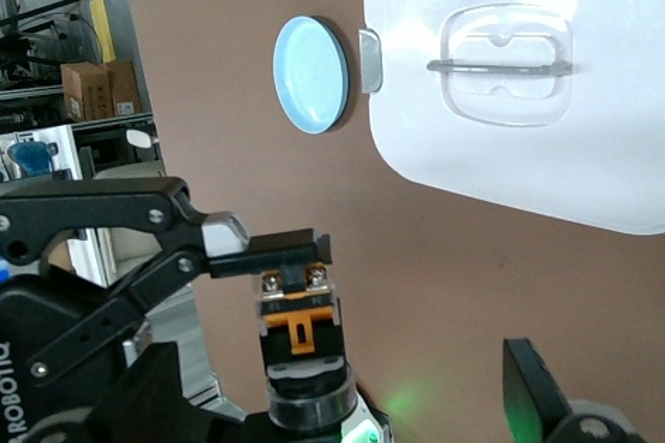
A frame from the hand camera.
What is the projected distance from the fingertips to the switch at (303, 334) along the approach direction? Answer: Approximately 2.8 centimeters
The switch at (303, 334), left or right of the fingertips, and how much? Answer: Left 1.5 centimeters
